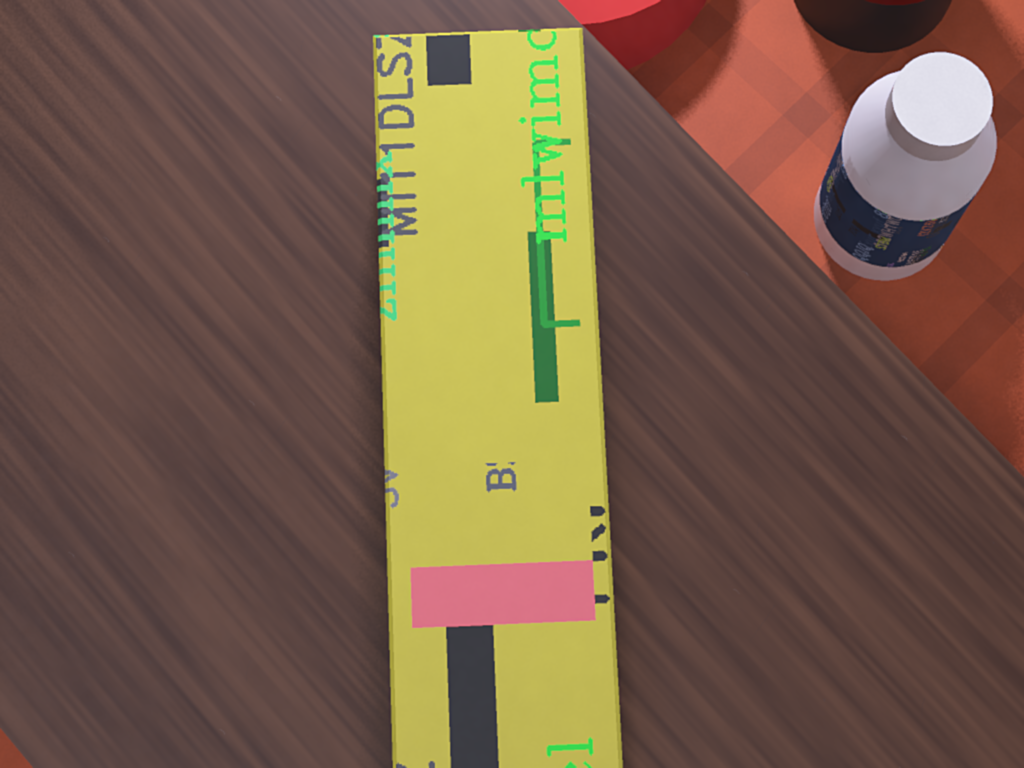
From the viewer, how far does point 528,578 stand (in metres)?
0.41

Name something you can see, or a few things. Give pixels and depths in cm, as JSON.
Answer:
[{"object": "bottle", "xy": [906, 167], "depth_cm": 63.9}]

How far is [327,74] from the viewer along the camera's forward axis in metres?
0.47

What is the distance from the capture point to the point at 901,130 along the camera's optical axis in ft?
2.05

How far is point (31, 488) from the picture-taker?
0.45 metres

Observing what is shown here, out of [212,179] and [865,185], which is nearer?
[212,179]

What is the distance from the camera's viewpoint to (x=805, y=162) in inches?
28.83

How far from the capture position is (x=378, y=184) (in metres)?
0.42

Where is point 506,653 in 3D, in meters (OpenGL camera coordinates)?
(-0.001, -0.052, -0.401)

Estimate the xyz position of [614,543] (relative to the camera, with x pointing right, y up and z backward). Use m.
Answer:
(0.022, -0.034, -0.446)

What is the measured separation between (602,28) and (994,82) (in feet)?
0.48

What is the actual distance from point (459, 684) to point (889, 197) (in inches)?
11.96

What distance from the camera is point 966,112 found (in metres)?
0.62

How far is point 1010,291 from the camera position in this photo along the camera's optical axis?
720 millimetres

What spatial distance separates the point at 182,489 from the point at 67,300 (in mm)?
50

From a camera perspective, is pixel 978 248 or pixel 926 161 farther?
pixel 978 248

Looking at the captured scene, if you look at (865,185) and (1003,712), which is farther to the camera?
(865,185)

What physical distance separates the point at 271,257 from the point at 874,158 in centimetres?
25.1
